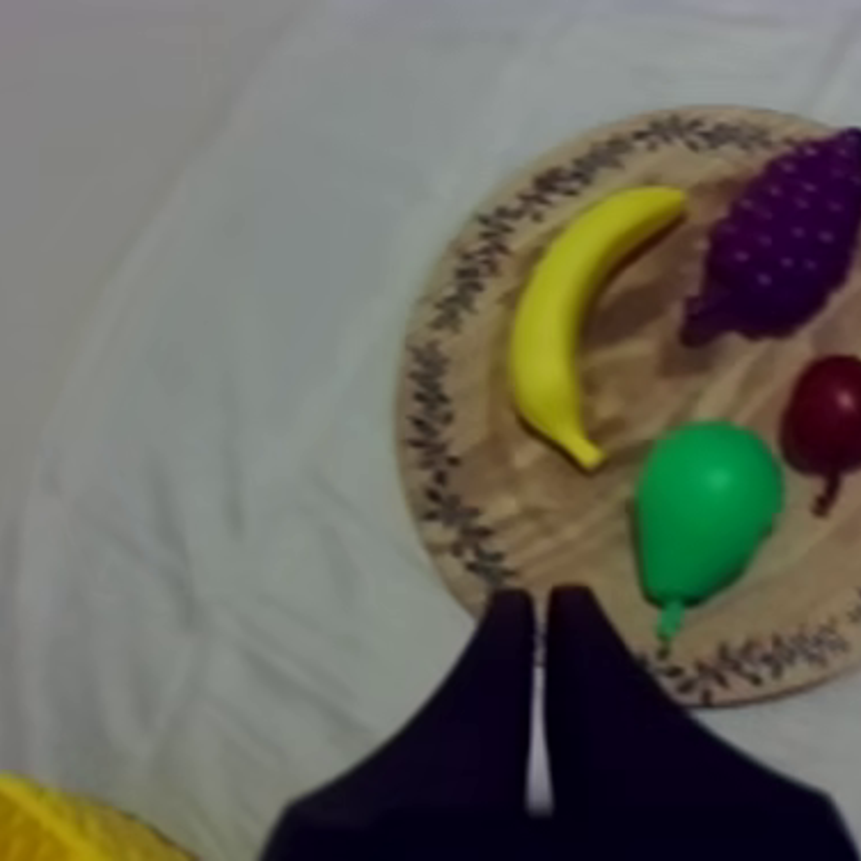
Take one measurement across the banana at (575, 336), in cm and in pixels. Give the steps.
Real size: about 13.9 cm
Edges: (543, 437), (622, 190)
Apparent size = sqrt((622 - 543)^2 + (437 - 190)^2) = 259 px
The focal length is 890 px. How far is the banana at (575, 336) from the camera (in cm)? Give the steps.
Distance = focal length * real size / apparent size = 890 * 13.9 / 259 = 47.8 cm
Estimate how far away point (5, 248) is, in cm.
49.7
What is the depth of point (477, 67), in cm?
55.9
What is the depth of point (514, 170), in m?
0.524
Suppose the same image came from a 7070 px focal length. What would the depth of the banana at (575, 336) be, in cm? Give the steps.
Distance = focal length * real size / apparent size = 7070 * 13.9 / 259 = 379.4 cm
